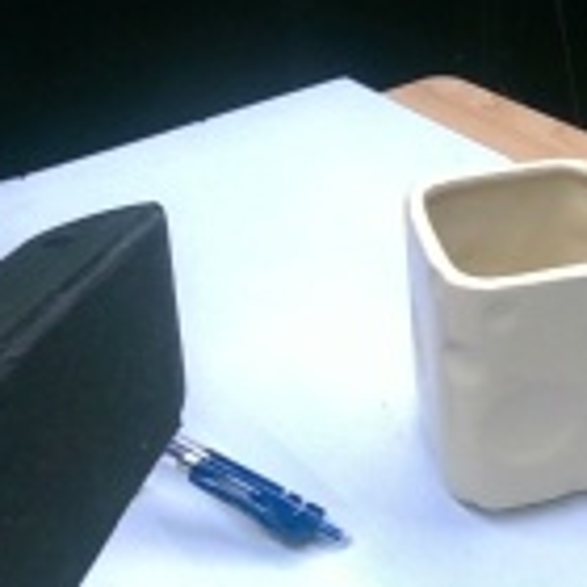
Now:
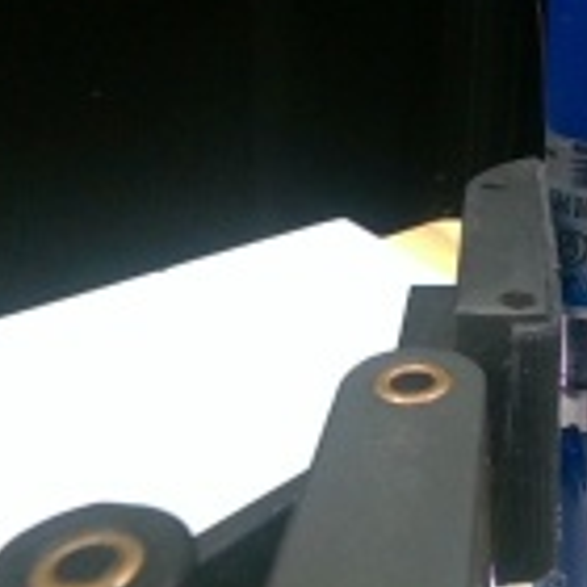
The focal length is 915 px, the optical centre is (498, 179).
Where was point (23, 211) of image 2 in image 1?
[88, 102]
